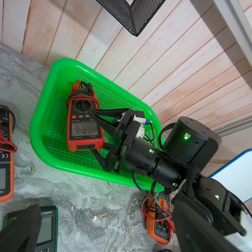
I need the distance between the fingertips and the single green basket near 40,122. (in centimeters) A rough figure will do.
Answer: About 21 cm
